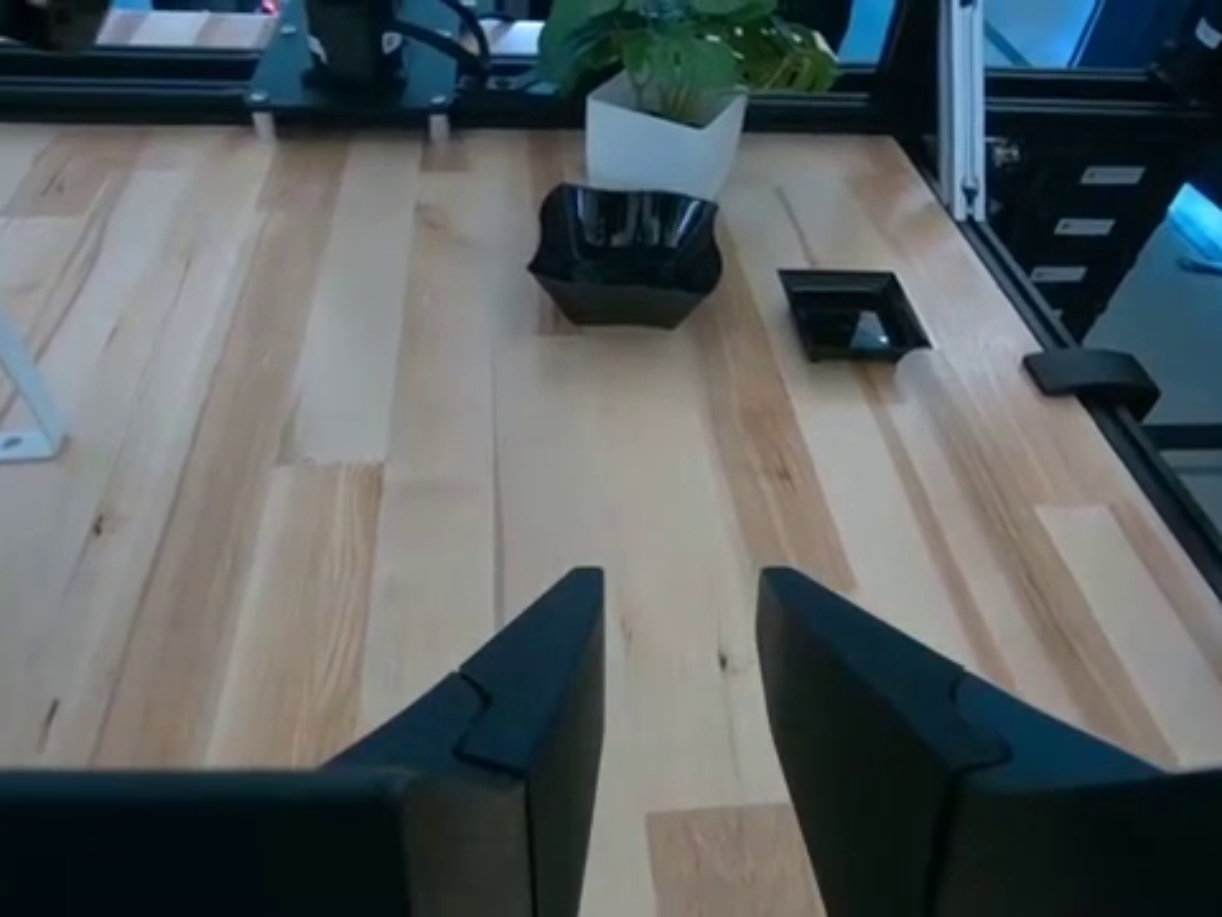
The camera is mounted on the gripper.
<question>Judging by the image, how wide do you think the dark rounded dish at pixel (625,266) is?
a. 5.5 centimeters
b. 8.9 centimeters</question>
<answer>b</answer>
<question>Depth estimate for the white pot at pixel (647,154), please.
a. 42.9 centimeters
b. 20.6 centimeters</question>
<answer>a</answer>
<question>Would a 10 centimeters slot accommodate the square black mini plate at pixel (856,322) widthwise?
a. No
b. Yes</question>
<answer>b</answer>
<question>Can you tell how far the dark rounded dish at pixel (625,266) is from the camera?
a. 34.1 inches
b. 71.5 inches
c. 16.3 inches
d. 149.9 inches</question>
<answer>c</answer>
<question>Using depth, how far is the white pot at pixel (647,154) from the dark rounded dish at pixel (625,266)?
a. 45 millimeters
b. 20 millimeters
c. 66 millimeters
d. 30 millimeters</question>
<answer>c</answer>
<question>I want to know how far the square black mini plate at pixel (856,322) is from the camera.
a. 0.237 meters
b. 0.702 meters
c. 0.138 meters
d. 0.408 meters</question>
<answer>d</answer>
